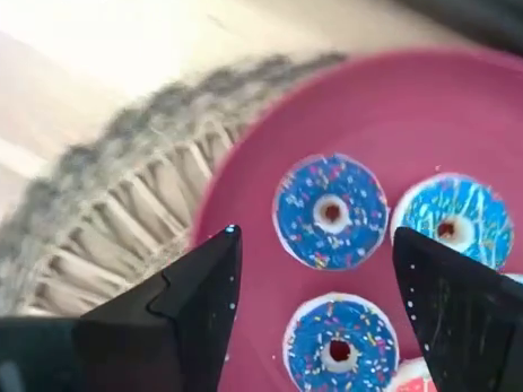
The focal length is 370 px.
alignment offset from the gripper's centerline to the small blue-sprinkled toy donut at x=339, y=339 (centimeters; count right and up as positive):
+1, -6
sideways move to the round red plate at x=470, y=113 (centimeters; positive means right):
+7
the round red plate offset from the gripper tips along pointing direction (centimeters):
6
the small blue-sprinkled toy donut at x=339, y=339 forward offset from the jaw tips along the gripper's axis (centimeters):
3
the blue-iced donut at x=329, y=205 ahead of fingertips along the tool axis (centimeters):
5
